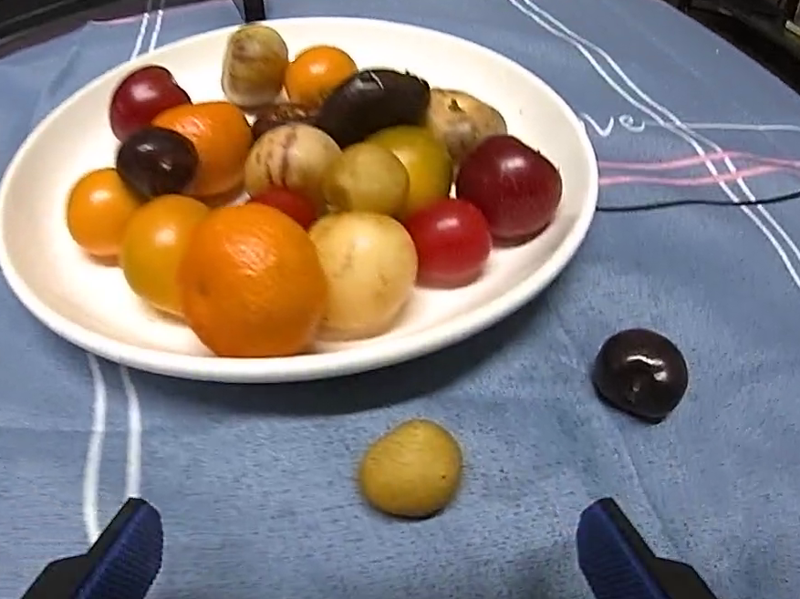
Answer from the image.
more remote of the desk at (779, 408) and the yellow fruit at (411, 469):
the desk
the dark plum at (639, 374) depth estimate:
16.2 cm
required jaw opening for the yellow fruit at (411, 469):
2.6 cm
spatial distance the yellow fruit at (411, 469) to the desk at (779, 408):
14.8 cm
